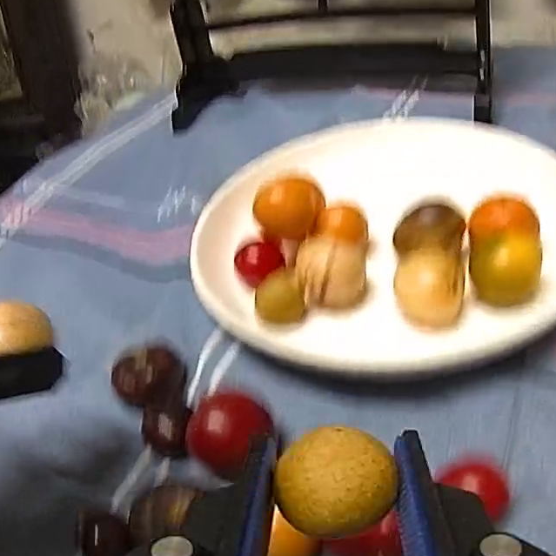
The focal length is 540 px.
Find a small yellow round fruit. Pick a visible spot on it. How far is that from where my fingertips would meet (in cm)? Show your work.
Where the fingertips would meet: at (343, 460), depth ~ 12.9 cm
Small yellow round fruit: at (334, 481), depth ~ 10.3 cm
Ahead = object depth - fingertip depth = 10.3 - 12.9 = -2.6 cm
Right of the fingertips ~ -0.2 cm
Down from the fingertips ~ -0.3 cm
Distance = sqrt(ahead**2 + right**2 + down**2) = sqrt((-2.6)**2 + (-0.2)**2 + (-0.3)**2) = 2.6 cm
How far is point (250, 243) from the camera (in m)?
0.315
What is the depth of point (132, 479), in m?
0.240
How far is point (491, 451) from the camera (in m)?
0.225
